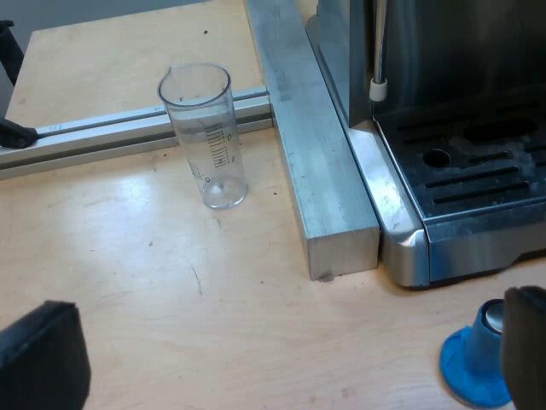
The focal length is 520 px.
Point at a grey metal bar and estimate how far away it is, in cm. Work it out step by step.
Pixel: (320, 171)
Edges: (280, 141), (341, 127)
Size in the image = √((341 - 280)² + (141 - 127)²) = 63 px
Physical size ≈ 5.2 cm
Depth = focal length × physical size / size in the image = 520 × 5.2 / 63 = 42.9 cm
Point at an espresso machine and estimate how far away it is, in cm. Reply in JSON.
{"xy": [478, 179], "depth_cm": 36.2}
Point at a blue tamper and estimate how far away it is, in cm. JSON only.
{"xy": [473, 369], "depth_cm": 30.9}
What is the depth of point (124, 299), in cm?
39.7
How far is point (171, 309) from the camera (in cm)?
38.6
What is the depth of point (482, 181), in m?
0.36
